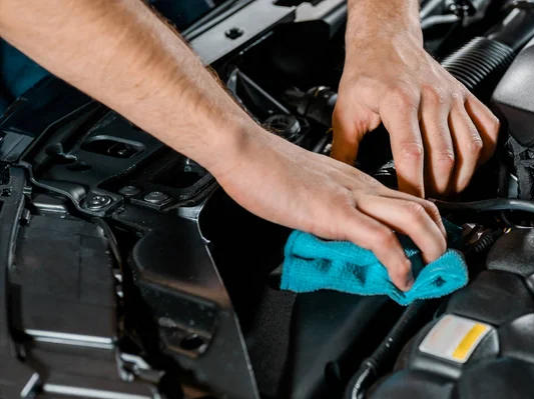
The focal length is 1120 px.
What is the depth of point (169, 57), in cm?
88.6
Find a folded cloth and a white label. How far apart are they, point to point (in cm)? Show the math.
Folded cloth: pixel (367, 268), depth: about 89.3 cm
White label: pixel (454, 338), depth: about 83.4 cm
Gap in the image plane: about 7.9 cm
Depth gap = 89.3 - 83.4 = 5.9 cm
Total distance = sqrt(gap in the image plane^2 + depth gap^2) = sqrt(7.9^2 + 5.9^2) = 9.9 cm
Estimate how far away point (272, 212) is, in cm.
89.9
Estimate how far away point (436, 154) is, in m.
0.969
